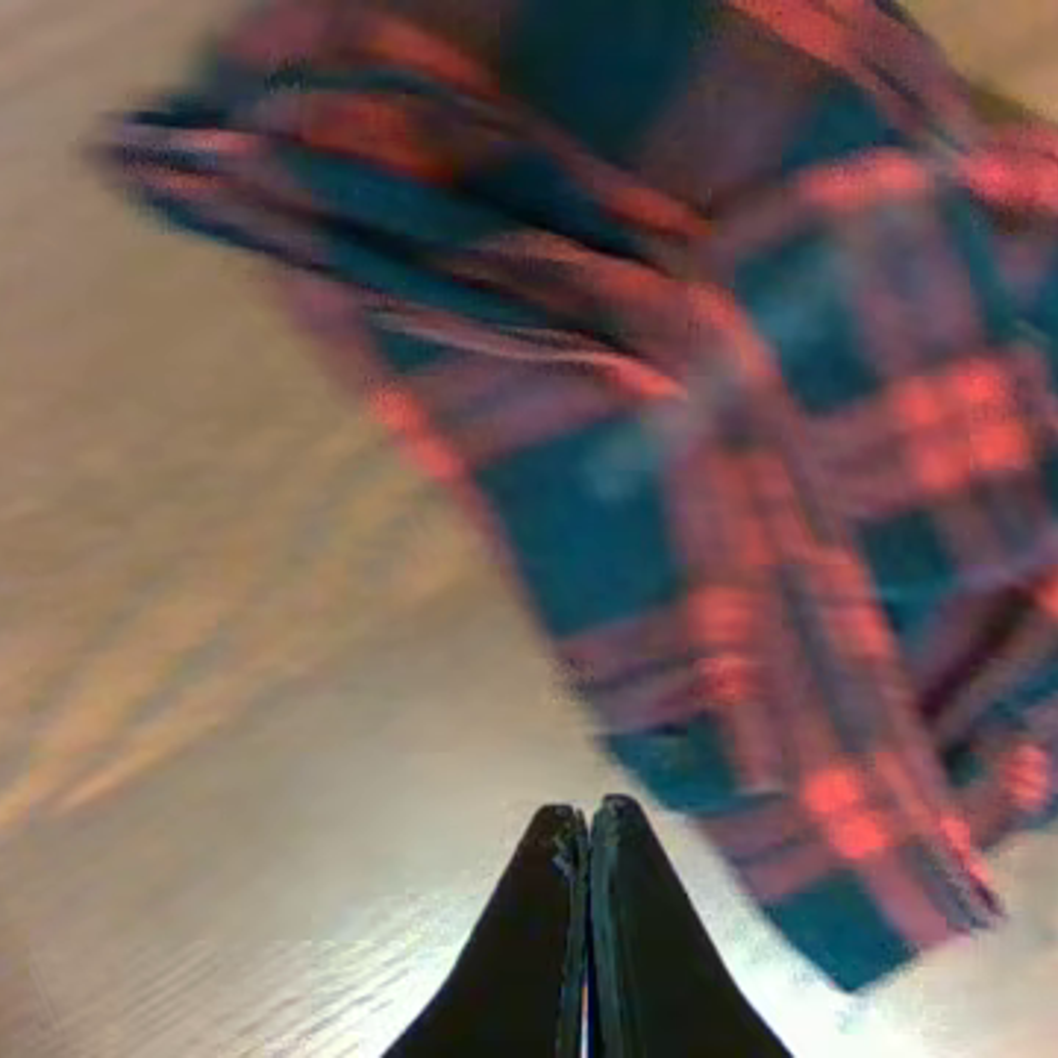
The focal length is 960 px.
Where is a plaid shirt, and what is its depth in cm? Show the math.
Location: (950, 509)
Endpoints: (537, 616), (1010, 125)
Size in pixels = √((1010 - 537)² + (616 - 125)²) = 682 px
True size ≈ 17.5 cm
Depth = focal length × true size / size in pixels = 960 × 17.5 / 682 = 24.6 cm
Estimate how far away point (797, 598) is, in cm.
23.1
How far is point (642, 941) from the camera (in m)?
0.065
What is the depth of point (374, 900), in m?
0.275
